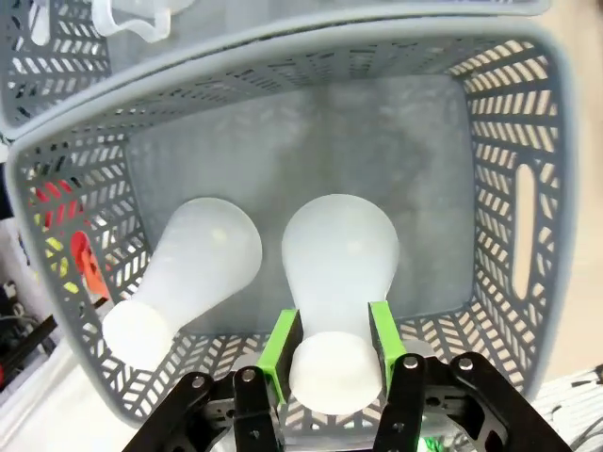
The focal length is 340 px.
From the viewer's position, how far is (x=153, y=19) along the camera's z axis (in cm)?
20.2

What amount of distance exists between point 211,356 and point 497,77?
1.007ft

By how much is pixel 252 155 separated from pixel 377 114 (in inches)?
3.85

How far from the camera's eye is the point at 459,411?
0.304 feet

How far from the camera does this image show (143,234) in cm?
28.7

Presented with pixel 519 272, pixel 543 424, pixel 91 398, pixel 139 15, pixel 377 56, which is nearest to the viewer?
pixel 543 424

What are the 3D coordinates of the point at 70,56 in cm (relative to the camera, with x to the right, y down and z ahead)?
(-17.9, -13.4, 19.3)

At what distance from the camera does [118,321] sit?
0.154 m

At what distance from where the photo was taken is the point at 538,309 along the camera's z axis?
15.8 cm

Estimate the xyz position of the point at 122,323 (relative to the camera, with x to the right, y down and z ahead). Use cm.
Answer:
(-9.2, 4.7, 15.4)

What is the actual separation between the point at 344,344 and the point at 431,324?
0.186m

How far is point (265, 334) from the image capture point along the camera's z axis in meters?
0.308

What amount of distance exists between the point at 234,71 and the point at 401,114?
0.141 m

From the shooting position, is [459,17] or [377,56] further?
[377,56]

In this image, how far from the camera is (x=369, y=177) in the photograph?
250 millimetres

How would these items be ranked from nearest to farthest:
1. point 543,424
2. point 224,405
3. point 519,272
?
point 543,424 < point 224,405 < point 519,272

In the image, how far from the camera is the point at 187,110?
0.220 metres

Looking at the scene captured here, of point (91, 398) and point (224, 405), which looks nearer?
point (224, 405)

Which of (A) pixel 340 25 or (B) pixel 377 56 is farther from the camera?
(B) pixel 377 56

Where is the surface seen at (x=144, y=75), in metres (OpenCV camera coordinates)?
(-0.069, -0.067, 0.125)

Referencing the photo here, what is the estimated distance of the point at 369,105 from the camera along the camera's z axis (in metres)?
0.232

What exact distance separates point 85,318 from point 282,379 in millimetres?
176

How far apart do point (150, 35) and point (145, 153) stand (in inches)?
4.03
